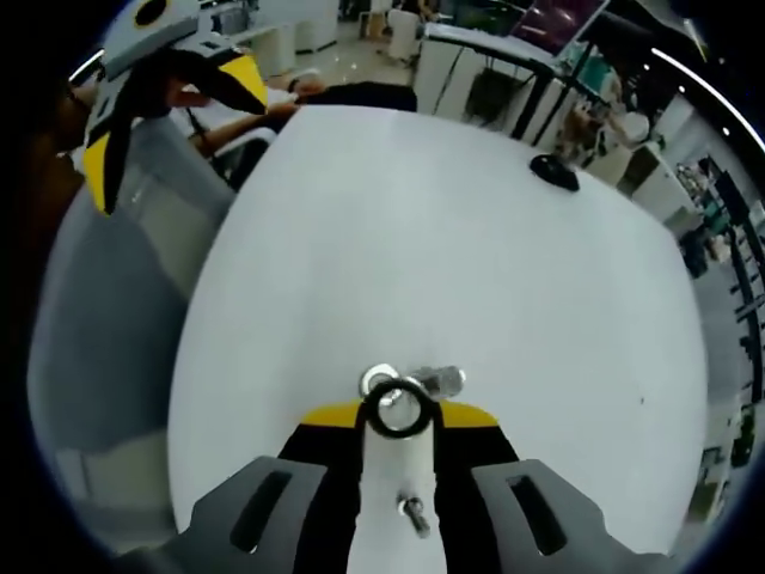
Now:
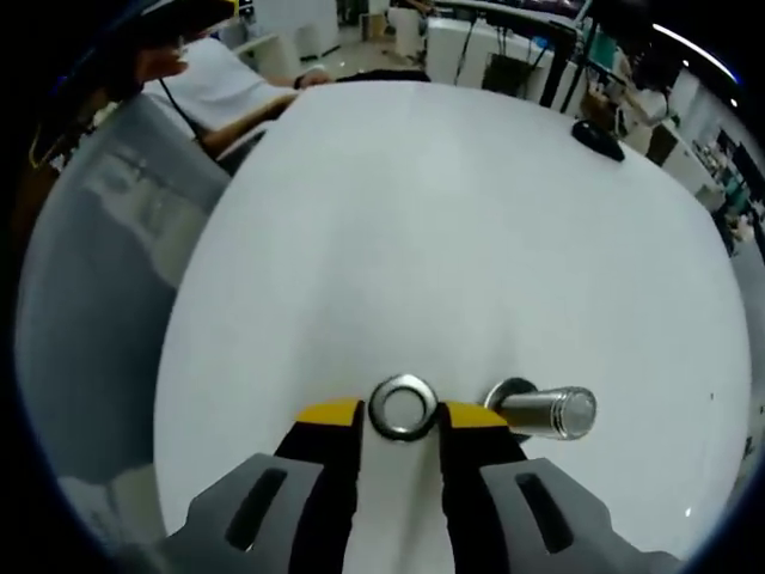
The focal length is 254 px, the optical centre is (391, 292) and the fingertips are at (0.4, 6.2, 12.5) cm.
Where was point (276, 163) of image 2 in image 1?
[275, 181]
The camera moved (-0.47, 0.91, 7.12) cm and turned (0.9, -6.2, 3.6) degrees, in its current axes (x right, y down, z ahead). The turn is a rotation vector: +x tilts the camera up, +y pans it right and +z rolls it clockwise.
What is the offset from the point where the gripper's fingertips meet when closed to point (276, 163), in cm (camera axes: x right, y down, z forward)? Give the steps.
Match in image 1: (275, 181)
Lens distortion: too large to triangulate
Estimated depth ≈ 20.9 cm
Right of the camera ≈ -11.4 cm
Down from the camera ≈ -12.8 cm
Offset = (right, down, depth) - fingertips = (-11.4, -12.8, 20.9) - (0.4, 6.2, 12.5) = (-11.8, -19.0, 8.4) cm
Would closing now pinch that exact spot? no
